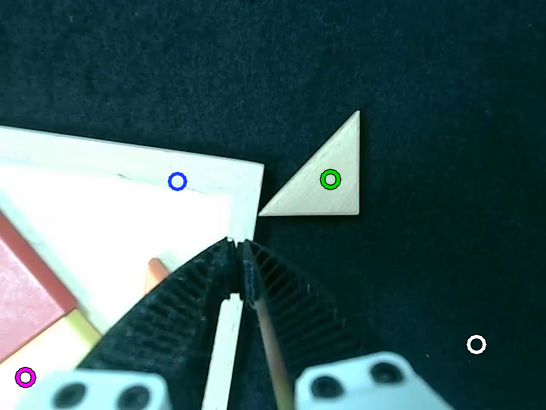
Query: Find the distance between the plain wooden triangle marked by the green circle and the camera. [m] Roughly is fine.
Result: Around 0.14 m
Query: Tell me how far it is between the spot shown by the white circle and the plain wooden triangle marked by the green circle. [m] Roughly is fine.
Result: Around 0.09 m
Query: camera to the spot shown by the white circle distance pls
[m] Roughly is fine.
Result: Around 0.15 m
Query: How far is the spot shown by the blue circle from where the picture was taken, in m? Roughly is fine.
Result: Around 0.14 m
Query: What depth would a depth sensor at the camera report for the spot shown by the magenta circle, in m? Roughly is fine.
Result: Around 0.15 m
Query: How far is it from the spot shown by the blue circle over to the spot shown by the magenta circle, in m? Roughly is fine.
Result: Around 0.10 m
